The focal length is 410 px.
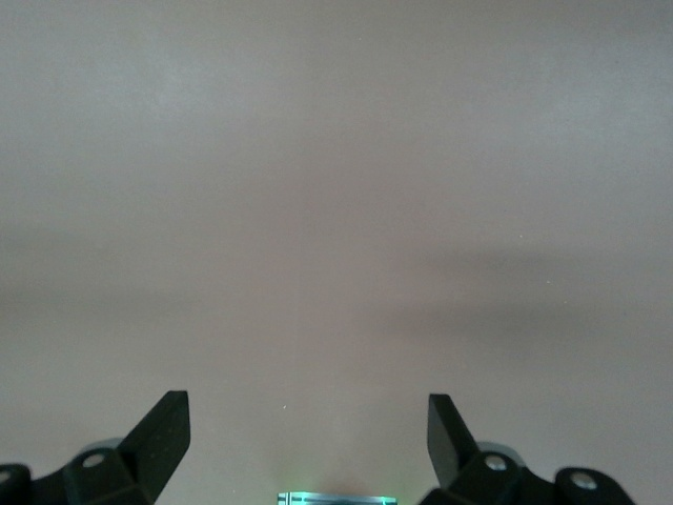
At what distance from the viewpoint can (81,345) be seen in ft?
1.939

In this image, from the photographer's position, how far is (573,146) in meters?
0.521

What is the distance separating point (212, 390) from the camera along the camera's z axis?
0.605 m

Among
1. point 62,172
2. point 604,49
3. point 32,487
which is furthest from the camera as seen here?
point 62,172

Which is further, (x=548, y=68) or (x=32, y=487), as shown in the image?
(x=548, y=68)

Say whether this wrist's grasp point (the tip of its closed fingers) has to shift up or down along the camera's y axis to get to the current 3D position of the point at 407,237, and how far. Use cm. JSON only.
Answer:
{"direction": "up", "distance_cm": 8.3}

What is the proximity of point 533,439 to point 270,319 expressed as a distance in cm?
43.4

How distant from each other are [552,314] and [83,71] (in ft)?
2.298

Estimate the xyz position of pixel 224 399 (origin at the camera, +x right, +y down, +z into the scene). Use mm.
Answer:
(-172, 218, 608)

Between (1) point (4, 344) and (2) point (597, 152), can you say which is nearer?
(2) point (597, 152)

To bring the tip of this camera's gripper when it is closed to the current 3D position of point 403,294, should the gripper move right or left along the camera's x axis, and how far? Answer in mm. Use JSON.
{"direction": "right", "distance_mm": 100}

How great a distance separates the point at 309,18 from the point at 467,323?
0.450 meters

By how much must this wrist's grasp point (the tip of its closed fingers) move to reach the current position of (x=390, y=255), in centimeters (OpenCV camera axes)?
(8.1, -5.8, 39.2)

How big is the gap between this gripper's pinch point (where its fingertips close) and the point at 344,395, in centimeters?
46.5

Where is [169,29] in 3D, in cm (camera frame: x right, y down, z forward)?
(-20.8, -27.5, 49.4)

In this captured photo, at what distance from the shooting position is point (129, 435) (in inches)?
4.74

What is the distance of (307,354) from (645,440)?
52.2 cm

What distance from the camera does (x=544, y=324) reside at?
0.574 metres

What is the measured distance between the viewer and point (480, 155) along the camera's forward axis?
1.723 ft

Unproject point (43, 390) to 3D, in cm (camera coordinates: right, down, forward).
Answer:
(-44.6, 20.6, 60.8)

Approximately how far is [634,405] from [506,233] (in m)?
0.332

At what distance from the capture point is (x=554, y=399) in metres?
0.596

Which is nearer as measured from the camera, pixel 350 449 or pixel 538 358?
pixel 538 358

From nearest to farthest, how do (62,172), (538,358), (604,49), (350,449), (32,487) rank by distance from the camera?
(32,487) → (604,49) → (62,172) → (538,358) → (350,449)

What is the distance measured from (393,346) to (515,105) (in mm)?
360

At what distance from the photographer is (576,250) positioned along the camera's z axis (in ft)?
1.809

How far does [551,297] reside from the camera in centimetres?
56.6
